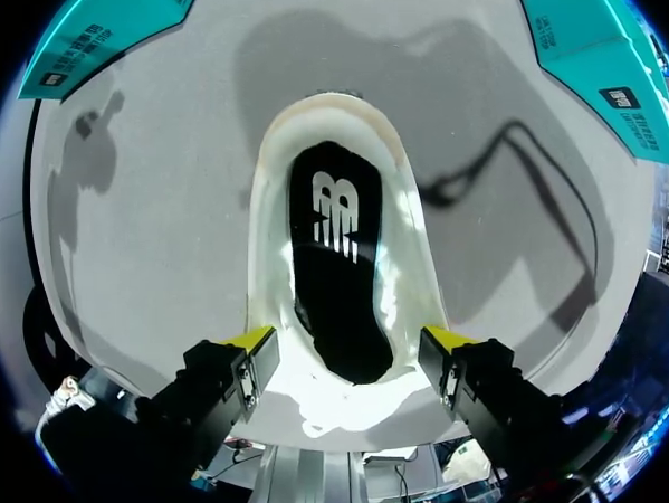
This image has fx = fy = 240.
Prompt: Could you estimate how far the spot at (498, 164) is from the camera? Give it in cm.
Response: 16.7 centimeters

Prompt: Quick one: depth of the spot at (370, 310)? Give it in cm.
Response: 14.7 centimeters

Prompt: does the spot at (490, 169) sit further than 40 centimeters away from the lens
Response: no

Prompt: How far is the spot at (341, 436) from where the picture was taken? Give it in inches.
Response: 11.4 inches

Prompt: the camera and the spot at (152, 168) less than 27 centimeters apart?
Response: yes

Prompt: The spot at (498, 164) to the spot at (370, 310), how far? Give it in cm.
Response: 17.2 centimeters

